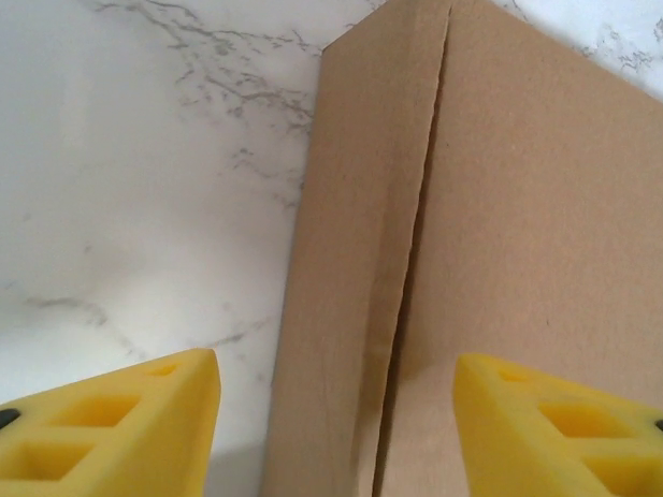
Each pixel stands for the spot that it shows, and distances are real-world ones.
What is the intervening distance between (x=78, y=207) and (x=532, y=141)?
4.96 inches

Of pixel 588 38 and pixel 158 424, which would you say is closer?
pixel 158 424

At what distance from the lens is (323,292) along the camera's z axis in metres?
0.120

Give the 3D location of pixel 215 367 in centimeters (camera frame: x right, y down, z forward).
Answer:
(-2.6, 2.6, 9.4)

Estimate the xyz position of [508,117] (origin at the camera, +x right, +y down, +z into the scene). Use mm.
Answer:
(50, -37, 117)

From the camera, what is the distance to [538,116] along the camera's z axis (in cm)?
12.3

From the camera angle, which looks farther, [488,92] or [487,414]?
[488,92]

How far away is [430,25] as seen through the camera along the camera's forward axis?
0.097 metres

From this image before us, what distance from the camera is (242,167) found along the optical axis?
123mm

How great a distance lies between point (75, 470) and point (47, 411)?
0.018 meters

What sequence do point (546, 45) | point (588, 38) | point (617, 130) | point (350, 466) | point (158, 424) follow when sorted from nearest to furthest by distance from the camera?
point (158, 424)
point (350, 466)
point (546, 45)
point (617, 130)
point (588, 38)

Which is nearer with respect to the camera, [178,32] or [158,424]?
[158,424]

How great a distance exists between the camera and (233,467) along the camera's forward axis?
13.3 centimetres

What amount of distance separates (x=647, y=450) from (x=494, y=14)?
103 millimetres

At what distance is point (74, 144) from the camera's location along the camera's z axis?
103 mm

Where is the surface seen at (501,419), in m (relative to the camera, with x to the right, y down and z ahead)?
(0.028, 0.029, 0.070)

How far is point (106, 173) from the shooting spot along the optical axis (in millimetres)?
107

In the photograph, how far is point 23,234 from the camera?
0.327ft

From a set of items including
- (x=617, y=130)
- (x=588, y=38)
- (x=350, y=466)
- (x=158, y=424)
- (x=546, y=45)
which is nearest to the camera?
(x=158, y=424)

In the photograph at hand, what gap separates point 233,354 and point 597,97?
145 millimetres

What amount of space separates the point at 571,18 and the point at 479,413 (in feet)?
0.621

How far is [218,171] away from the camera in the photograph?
0.394 ft

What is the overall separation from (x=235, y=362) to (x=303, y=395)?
2.4 centimetres
